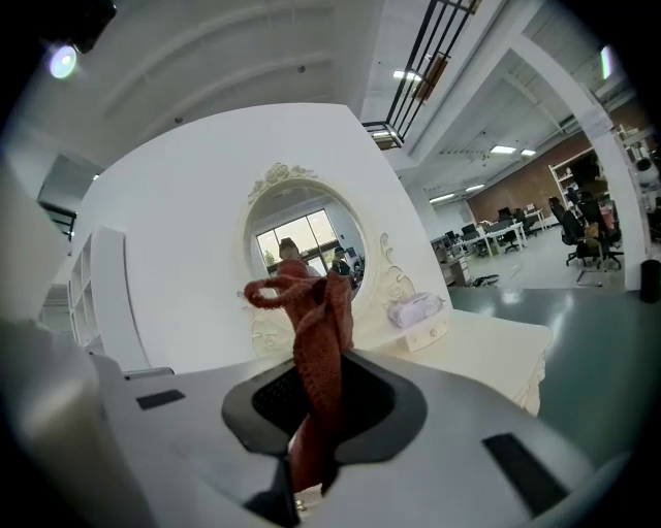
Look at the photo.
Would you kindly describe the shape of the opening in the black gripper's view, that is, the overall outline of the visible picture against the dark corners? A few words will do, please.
Roughly round

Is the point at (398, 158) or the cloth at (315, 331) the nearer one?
For the point at (398, 158) versus the cloth at (315, 331), closer to the camera is the cloth at (315, 331).

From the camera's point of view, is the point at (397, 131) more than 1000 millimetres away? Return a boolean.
true

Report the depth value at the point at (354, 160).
The camera sees the point at (354, 160) at a depth of 611 millimetres.

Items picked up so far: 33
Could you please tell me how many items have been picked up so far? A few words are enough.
33 items

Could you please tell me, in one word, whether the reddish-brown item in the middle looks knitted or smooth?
Knitted

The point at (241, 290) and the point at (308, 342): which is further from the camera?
For the point at (241, 290) versus the point at (308, 342), the deeper object is the point at (241, 290).

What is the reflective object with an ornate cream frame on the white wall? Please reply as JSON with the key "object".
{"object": "mirror"}

